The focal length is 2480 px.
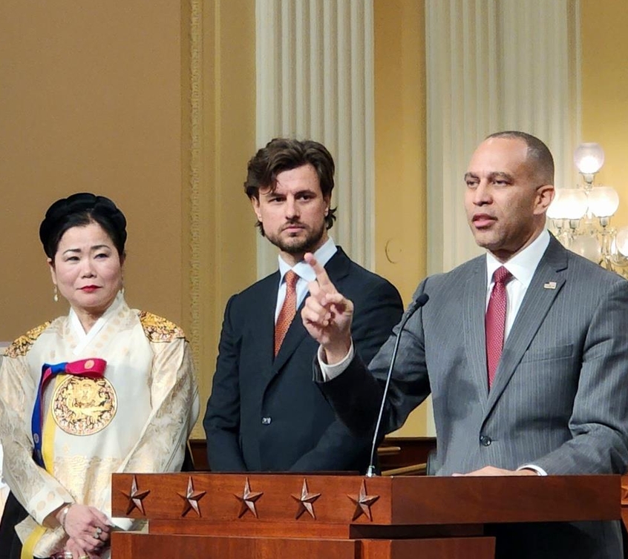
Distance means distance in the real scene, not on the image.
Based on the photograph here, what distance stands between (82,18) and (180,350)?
5317mm

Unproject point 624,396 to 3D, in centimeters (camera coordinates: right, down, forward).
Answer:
(51, 19, 405)

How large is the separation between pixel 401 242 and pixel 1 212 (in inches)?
182

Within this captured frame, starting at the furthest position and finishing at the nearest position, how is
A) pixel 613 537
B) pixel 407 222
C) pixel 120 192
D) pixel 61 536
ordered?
1. pixel 407 222
2. pixel 120 192
3. pixel 61 536
4. pixel 613 537

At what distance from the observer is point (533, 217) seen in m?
4.33

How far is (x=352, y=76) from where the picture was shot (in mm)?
12149

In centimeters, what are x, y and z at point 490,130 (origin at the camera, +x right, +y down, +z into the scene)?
(108, -91, 1521)

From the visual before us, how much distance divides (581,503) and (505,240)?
2.84 feet

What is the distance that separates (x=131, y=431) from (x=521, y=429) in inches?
52.0

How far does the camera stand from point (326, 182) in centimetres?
572

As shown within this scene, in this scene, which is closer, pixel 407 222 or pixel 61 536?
pixel 61 536

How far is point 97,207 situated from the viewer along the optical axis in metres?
5.37

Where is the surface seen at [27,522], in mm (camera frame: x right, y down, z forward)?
(-603, 511, 5210)

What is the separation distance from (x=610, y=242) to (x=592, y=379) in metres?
11.3

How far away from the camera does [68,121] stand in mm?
10454

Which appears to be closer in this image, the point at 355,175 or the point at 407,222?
the point at 355,175

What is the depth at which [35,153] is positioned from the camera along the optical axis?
1037 cm

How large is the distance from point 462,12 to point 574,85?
109 centimetres

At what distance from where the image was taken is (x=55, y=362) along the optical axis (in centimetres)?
533

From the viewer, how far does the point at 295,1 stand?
39.2ft

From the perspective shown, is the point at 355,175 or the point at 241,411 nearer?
the point at 241,411

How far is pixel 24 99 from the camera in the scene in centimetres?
1040

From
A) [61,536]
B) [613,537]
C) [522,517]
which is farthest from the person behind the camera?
[61,536]
